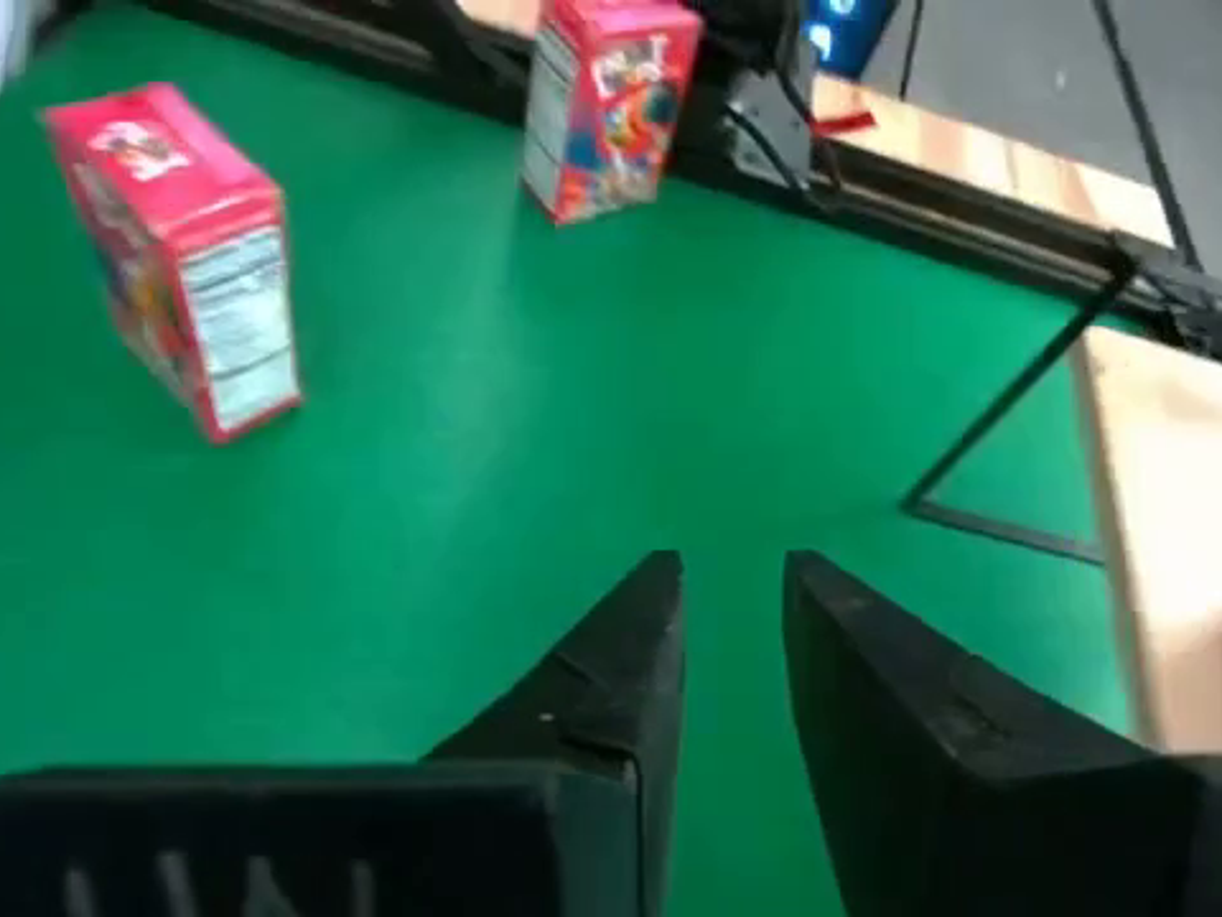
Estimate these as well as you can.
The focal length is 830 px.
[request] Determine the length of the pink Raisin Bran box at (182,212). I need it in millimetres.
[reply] 133 mm
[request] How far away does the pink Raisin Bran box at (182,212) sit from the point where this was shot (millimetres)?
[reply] 271 mm
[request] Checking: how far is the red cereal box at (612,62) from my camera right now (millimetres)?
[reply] 412 mm
